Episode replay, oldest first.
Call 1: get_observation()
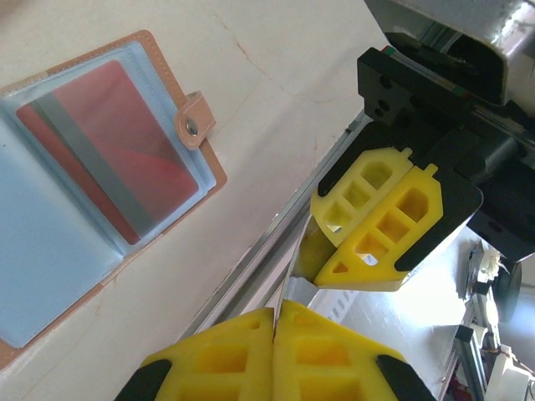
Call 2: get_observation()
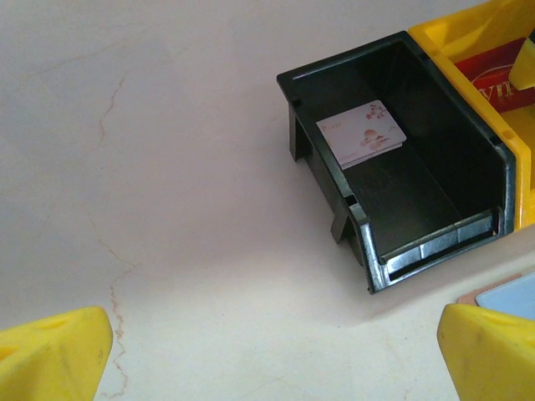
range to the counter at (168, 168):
33.3 cm.
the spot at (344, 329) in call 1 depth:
7.5 cm.
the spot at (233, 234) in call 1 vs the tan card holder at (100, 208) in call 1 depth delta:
7.2 cm.
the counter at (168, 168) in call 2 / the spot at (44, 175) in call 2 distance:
13.6 cm.
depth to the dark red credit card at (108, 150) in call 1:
17.1 cm.
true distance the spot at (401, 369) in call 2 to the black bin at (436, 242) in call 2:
9.8 cm.
